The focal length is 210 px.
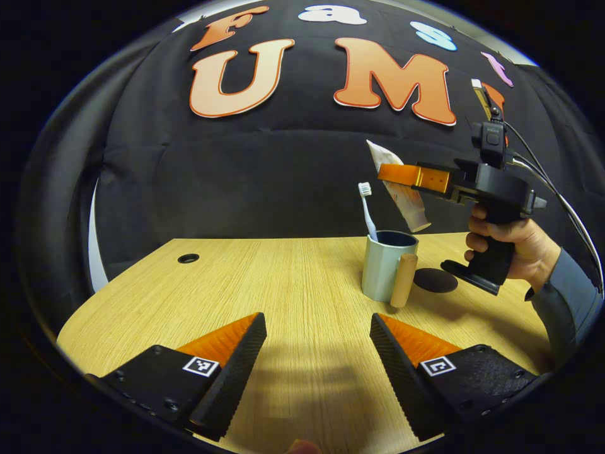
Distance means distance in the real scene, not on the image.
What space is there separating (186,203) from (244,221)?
0.199 m

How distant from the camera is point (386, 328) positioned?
110 millimetres

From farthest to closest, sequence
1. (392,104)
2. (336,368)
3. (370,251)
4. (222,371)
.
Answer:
1. (392,104)
2. (370,251)
3. (336,368)
4. (222,371)

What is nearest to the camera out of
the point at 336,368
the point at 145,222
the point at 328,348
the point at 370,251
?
the point at 336,368

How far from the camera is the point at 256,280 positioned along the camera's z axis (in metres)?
0.388

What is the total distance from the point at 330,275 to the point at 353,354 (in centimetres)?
20.8

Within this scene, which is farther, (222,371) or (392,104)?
(392,104)

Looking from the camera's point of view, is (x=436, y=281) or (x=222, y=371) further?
(x=436, y=281)

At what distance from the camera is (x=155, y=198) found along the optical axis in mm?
522

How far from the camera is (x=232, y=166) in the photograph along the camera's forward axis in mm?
492

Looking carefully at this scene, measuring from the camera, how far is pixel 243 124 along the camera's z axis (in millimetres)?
442

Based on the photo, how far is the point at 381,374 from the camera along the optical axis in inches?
6.54

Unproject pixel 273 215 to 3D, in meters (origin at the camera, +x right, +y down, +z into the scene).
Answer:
(-0.080, -0.035, 0.558)

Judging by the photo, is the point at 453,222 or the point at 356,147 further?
the point at 453,222

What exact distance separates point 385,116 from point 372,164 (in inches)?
6.31

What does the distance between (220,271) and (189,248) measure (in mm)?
192

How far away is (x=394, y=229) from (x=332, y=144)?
337 millimetres

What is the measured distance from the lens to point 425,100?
0.384 m

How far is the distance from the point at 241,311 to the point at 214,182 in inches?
15.56

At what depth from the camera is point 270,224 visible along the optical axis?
1.868 feet

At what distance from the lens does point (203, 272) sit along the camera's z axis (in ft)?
1.344

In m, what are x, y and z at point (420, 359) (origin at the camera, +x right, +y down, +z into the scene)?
(0.060, 0.078, 0.070)

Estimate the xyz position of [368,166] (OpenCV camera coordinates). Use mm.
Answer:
(174, -182, 491)
